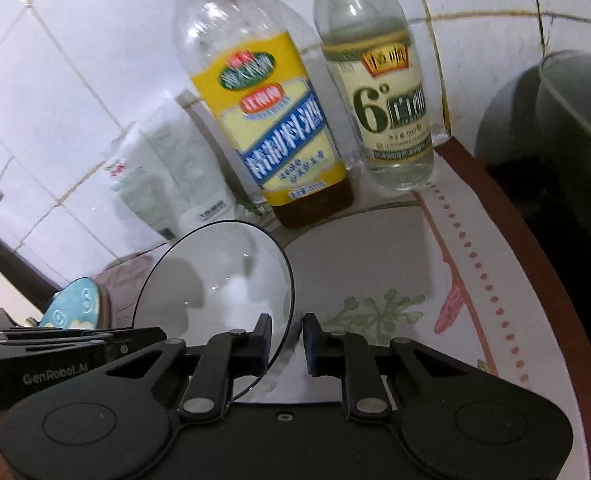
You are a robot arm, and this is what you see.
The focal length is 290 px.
* **camera-to-surface at (x=445, y=428) distance:** 4.4 cm.
* **camera-to-surface at (x=487, y=50) distance:** 19.7 cm.
* **camera-to-surface at (x=89, y=60) distance:** 17.6 cm.
* **camera-to-surface at (x=221, y=374) distance:** 6.9 cm.
* **camera-to-surface at (x=154, y=210) distance:** 25.5 cm.
* **camera-to-surface at (x=103, y=185) distance:** 27.9 cm.
* **the surface at (x=106, y=37) z-depth:** 16.5 cm.
* **real distance the surface at (x=154, y=210) to the surface at (x=221, y=374):** 22.8 cm.
